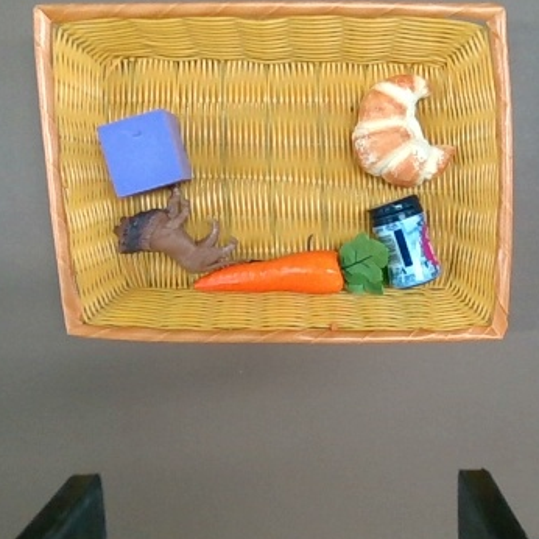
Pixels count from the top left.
How much jaw opening does the purple cube require? Answer in mm. Return JSON.
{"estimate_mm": 66}
I'm wondering how far the small dark-lidded jar at (405, 240) is from the croissant at (398, 131). Answer in mm. Return JSON.
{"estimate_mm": 95}
Camera distance of the yellow wicker basket? Answer in mm. Return JSON.
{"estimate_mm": 532}
Now find how far the orange carrot at (278, 273) is from the purple cube at (144, 151). Answer in mm. Return JSON.
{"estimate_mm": 158}
